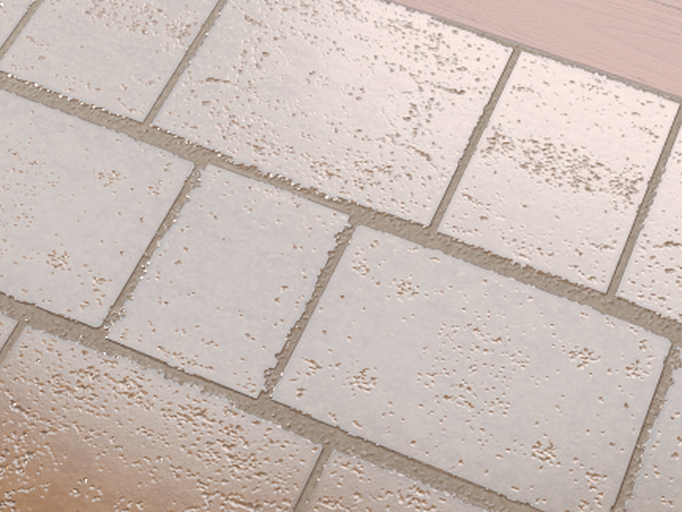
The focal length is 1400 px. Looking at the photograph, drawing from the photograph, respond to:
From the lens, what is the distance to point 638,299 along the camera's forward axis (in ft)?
7.21

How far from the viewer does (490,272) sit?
7.28 ft

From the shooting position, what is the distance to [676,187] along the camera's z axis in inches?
90.8

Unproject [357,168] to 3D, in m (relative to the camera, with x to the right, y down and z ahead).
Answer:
(0.03, -0.14, 2.32)

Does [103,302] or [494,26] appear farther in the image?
[494,26]

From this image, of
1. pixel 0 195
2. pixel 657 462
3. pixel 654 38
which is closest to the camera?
pixel 657 462

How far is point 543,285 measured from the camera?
2209mm

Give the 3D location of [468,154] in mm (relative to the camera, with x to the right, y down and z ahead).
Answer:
(211, -169, 2338)

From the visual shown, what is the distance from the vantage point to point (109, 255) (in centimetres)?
223

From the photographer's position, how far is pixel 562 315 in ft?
7.16

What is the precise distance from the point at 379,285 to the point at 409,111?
0.34 metres

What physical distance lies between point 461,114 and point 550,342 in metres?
0.45

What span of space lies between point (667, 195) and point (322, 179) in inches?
22.2

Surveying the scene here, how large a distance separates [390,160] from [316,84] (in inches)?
7.9

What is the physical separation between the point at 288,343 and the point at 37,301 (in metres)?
0.40

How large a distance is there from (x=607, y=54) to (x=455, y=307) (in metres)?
0.58

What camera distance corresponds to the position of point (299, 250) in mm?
2237

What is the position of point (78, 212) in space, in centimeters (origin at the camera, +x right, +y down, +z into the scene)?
(-43, -7, 227)

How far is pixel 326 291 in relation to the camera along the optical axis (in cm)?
220

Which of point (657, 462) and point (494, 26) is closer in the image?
point (657, 462)

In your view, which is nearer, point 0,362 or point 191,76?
point 0,362

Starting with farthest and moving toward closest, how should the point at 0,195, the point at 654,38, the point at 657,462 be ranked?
the point at 654,38
the point at 0,195
the point at 657,462

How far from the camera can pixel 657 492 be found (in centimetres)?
203
